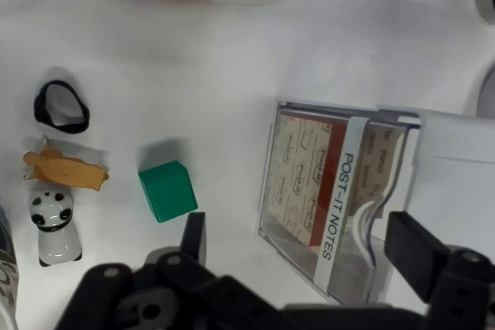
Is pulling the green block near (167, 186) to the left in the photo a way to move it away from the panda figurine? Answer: no
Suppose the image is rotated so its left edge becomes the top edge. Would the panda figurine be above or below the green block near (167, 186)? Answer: above
